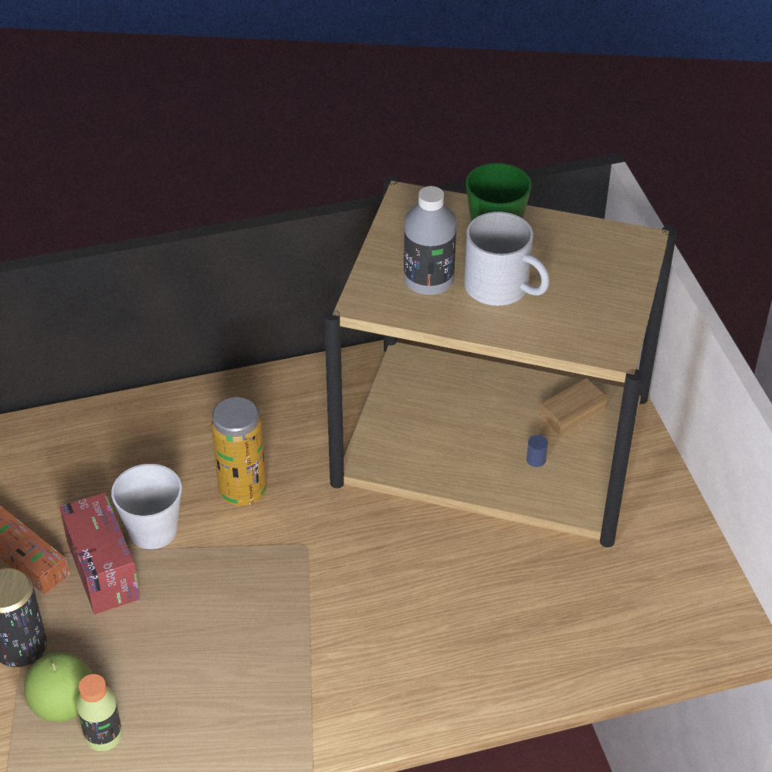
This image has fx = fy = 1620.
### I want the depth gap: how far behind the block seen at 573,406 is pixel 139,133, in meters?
Relative to the block seen at 573,406, pixel 139,133 is further back by 1.90 meters.

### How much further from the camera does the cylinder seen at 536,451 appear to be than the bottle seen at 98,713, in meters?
Taking the bottle seen at 98,713 as the reference, the cylinder seen at 536,451 is farther away by 0.32 meters.

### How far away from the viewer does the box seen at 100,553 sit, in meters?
The camera depth at the box seen at 100,553 is 2.01 meters.

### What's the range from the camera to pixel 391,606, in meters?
From the lens, pixel 391,606 is about 2.06 meters away.

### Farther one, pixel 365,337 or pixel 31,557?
Given pixel 365,337 and pixel 31,557, the farther one from the lens is pixel 365,337.

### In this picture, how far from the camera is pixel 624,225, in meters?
Pixel 624,225 sits 2.09 meters from the camera.

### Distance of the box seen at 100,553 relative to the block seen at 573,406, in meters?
distance from the block seen at 573,406 to the box seen at 100,553 is roughly 0.68 meters

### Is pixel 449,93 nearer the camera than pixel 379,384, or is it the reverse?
Comparing pixel 449,93 and pixel 379,384, the smaller distance from the camera belongs to pixel 379,384.

